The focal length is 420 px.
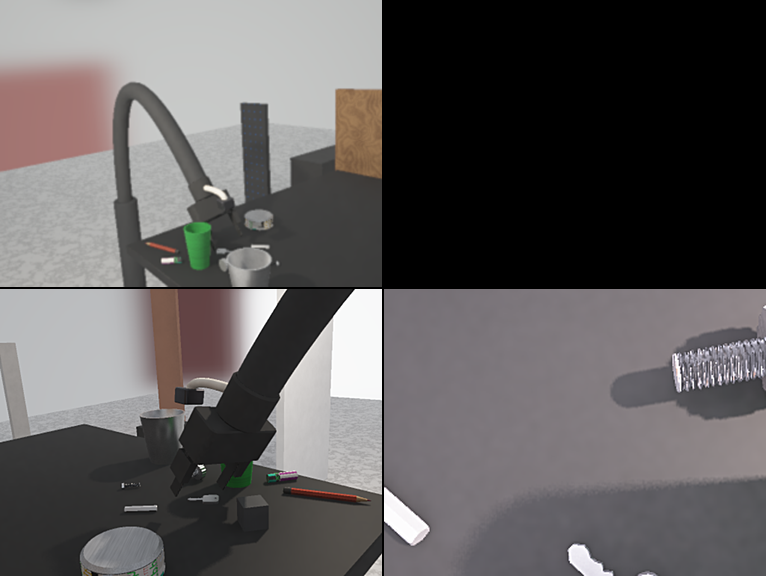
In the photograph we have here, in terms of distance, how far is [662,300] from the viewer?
0.468ft

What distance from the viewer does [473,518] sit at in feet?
0.48

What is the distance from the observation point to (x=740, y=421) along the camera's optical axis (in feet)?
0.44

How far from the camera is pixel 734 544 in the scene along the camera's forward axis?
0.425 ft

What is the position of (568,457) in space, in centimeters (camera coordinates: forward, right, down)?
(14.3, -0.2, 0.9)

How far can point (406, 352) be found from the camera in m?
0.16

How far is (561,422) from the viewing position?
0.475ft

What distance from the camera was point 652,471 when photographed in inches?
5.40

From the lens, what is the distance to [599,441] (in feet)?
0.47

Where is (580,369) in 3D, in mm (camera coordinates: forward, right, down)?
(146, 2, -22)

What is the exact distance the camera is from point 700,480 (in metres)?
0.13
